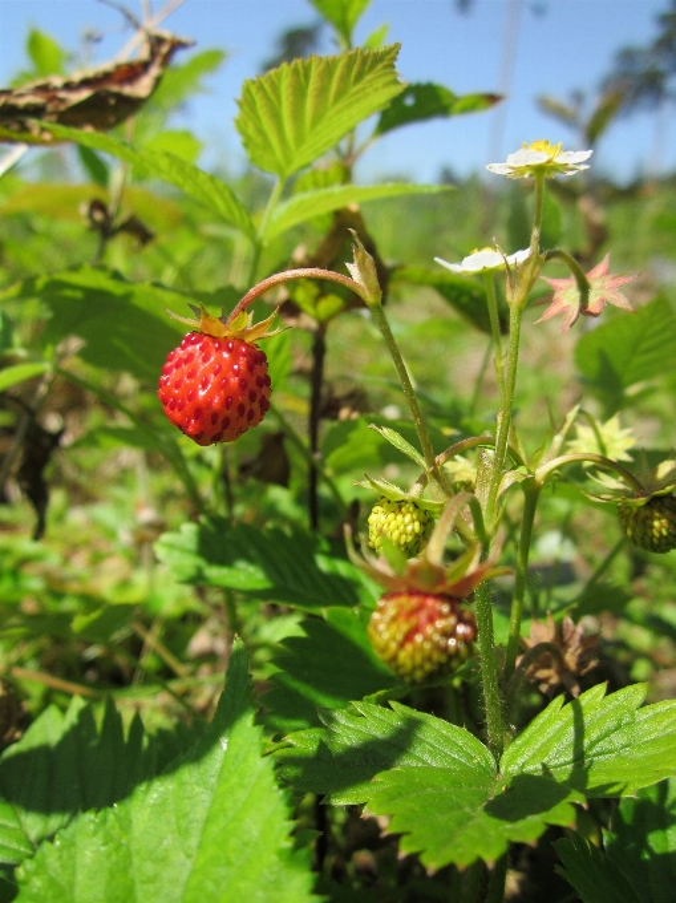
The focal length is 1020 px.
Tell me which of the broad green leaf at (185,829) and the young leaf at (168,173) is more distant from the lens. The young leaf
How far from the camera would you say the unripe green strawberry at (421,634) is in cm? 9.3 centimeters
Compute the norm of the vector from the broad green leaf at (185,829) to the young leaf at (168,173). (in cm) 8.5 centimeters
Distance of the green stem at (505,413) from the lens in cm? 10.4 centimeters
